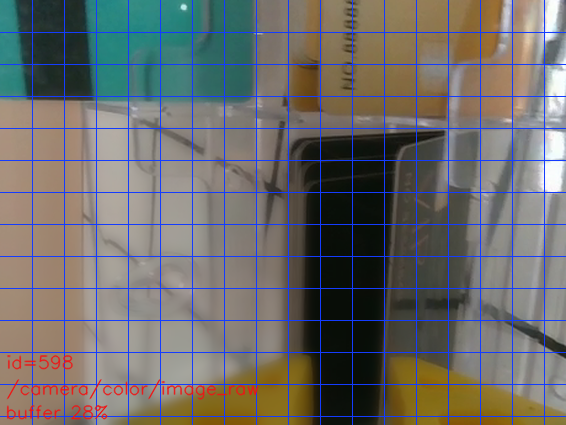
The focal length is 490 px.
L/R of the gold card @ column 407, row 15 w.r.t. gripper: right
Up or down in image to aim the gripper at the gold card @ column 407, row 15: up
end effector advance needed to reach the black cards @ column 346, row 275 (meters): 0.020
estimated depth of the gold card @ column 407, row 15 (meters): 0.097
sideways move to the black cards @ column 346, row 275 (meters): left 0.001
